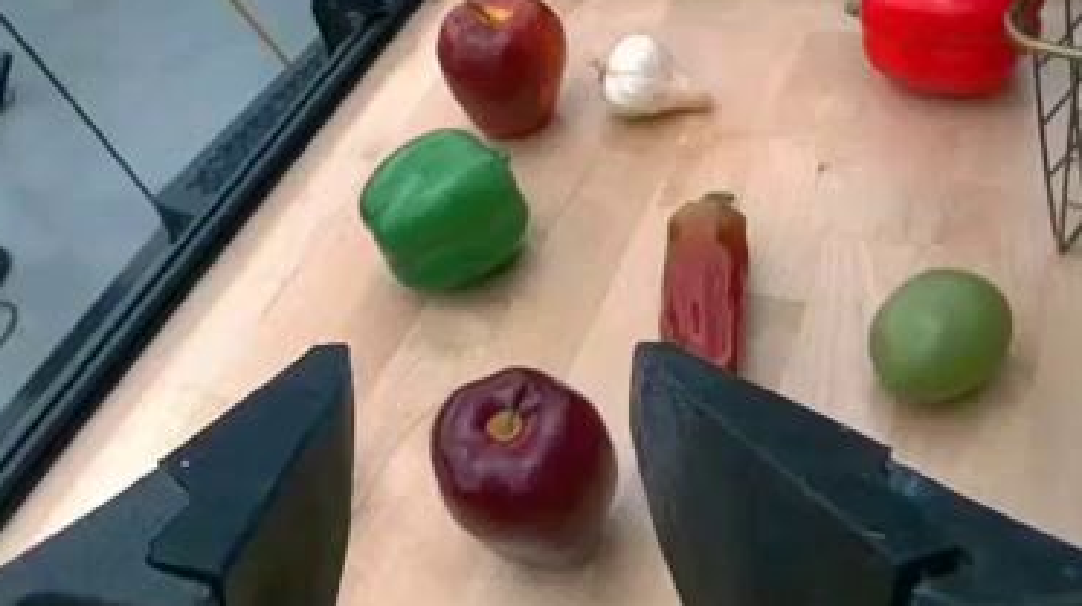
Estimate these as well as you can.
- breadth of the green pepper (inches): 3.0
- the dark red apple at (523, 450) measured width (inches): 2.7
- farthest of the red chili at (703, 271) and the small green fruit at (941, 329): red chili
